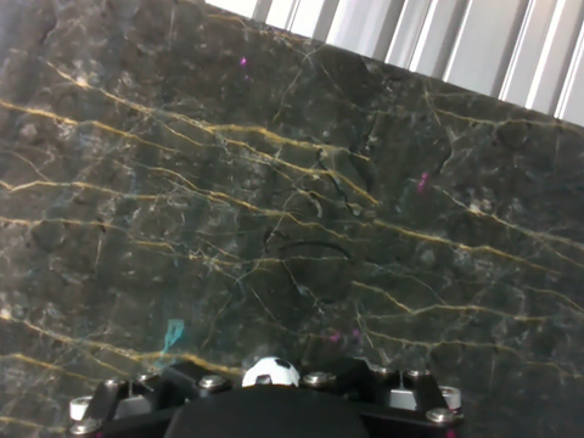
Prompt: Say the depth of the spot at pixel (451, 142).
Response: 35.5 centimeters

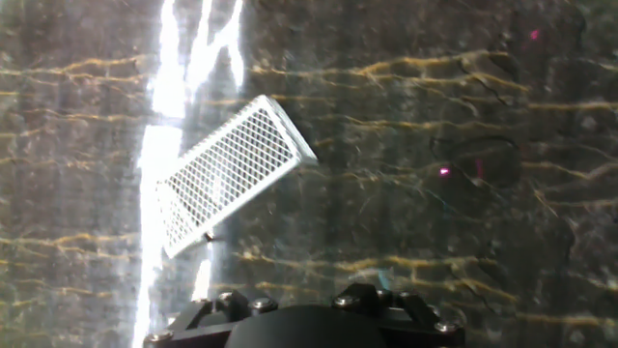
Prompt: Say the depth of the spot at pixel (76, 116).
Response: 37.4 centimeters

